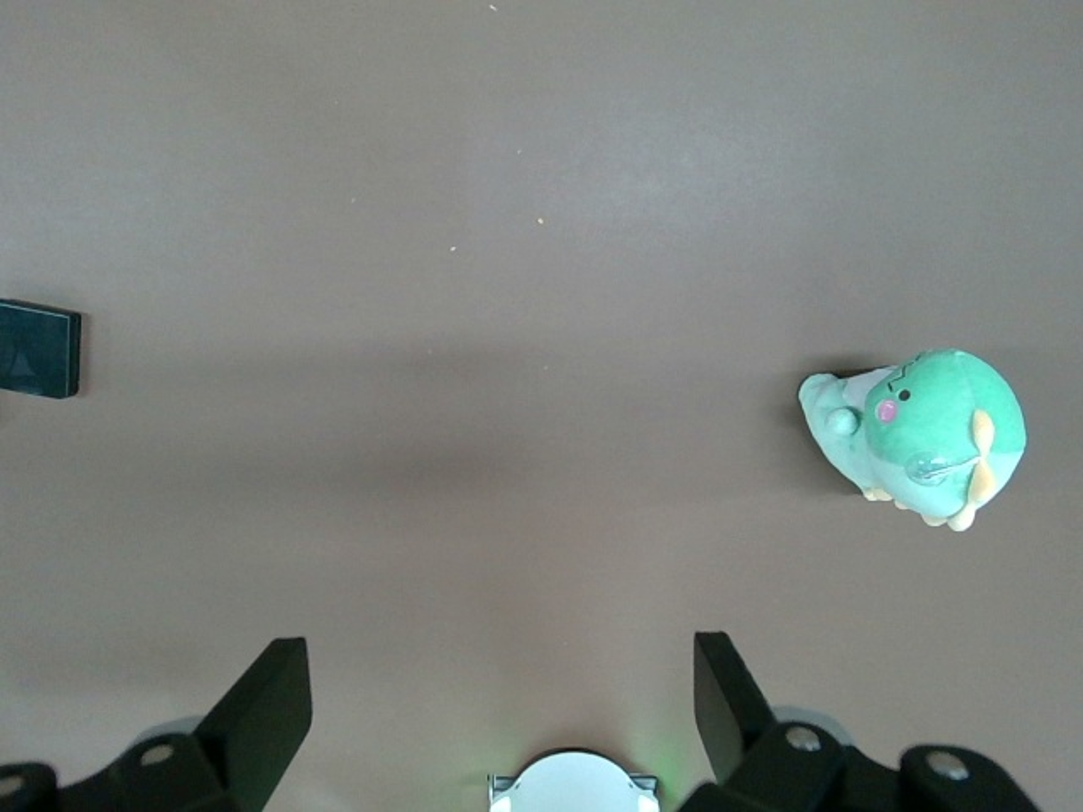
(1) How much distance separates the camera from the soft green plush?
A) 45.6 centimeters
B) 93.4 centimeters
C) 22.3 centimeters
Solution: A
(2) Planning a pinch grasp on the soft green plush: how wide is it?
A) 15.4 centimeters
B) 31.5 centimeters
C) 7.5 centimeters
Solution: A
